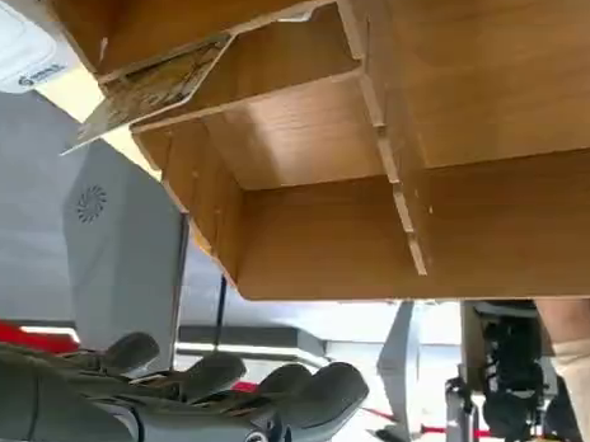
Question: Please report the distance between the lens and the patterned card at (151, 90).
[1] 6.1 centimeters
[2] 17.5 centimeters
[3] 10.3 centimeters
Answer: 2

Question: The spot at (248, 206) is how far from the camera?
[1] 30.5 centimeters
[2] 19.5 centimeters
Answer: 1

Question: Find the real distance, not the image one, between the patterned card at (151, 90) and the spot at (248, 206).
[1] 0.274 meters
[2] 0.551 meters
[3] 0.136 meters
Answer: 3

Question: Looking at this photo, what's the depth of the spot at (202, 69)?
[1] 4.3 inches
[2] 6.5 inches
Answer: 2

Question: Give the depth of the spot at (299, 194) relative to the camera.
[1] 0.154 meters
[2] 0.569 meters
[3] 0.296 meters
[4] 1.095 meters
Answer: 3

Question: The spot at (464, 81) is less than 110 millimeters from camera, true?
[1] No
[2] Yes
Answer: 1

